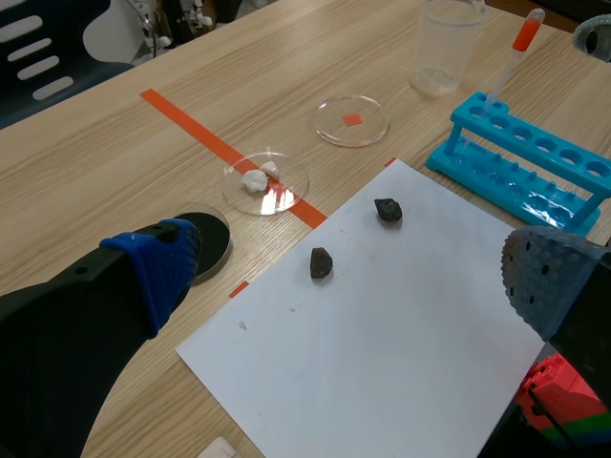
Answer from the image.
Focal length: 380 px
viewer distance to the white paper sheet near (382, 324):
31.0 cm.
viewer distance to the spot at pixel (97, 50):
152.2 cm.
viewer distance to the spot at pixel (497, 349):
29.8 cm.
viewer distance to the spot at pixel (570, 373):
25.5 cm.
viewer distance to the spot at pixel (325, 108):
47.5 cm.
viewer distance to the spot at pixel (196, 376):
28.7 cm.
